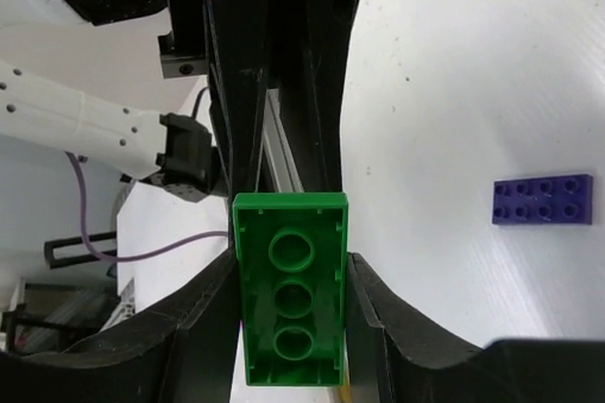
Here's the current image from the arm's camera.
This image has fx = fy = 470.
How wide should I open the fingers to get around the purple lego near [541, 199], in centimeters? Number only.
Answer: 3.0
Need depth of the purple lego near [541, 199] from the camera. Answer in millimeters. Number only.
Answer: 304
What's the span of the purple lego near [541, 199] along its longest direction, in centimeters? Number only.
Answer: 6.4
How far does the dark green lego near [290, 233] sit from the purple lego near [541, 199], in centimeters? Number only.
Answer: 23.7
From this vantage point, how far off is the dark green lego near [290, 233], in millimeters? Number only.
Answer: 127
